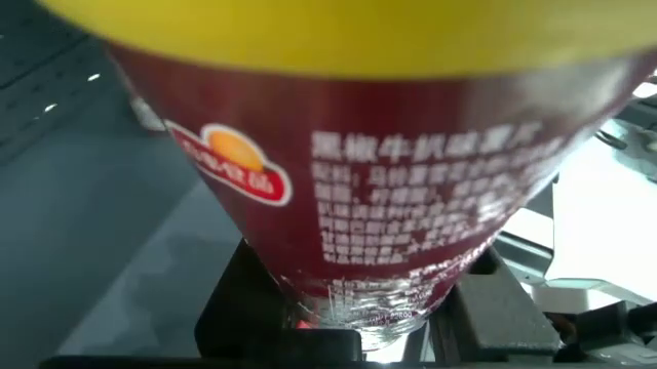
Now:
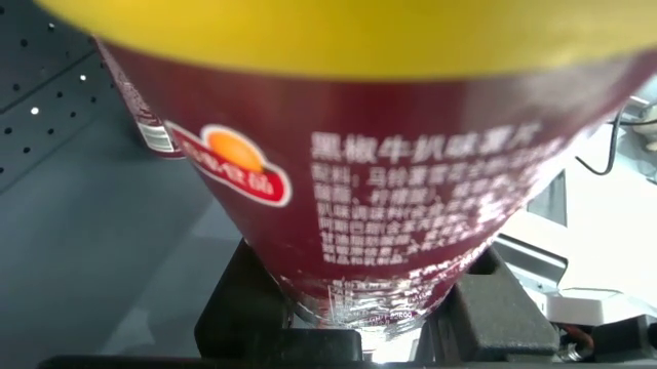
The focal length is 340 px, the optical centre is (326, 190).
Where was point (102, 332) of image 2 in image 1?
[87, 295]
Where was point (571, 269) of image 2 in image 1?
[557, 259]
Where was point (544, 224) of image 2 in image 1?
[532, 215]
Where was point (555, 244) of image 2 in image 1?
[542, 236]
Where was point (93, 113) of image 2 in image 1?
[92, 94]
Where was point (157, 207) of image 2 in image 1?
[147, 183]
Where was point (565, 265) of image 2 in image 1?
[551, 256]
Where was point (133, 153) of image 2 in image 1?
[128, 132]
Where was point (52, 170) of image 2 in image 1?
[50, 146]
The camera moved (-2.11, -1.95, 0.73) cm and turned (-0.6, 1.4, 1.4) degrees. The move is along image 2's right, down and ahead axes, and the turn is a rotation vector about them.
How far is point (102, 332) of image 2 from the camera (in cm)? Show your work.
Match in image 1: (87, 295)
Lens distortion: small
Without the rotation = (87, 295) rotated by (0.6, -1.4, -1.4) degrees = (78, 299)
Disparity in y = 299 - 332 = -33 px
Pixels from centre = 299 - 190 = 109 px
Depth = (focal length * move down - pixels from centre * move ahead) / disparity = (340 * (-1.95) - 109 * 0.73) / (-33) = (-663 - 79.57) / (-33) = -742.57 / (-33) = 22.5 cm
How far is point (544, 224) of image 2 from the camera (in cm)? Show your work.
Match in image 1: (532, 215)
Lens distortion: small
Without the rotation = (532, 215) rotated by (0.6, -1.4, -1.4) degrees = (521, 206)
Disparity in x = 521 - 544 = -23 px
Pixels from centre = 521 - 326 = 195 px
Depth = (focal length * move right - pixels from centre * move ahead) / disparity = (340 * (-2.11) - 195 * 0.73) / (-23) = (-717.4 - 142.35) / (-23) = -859.75 / (-23) = 37.4 cm
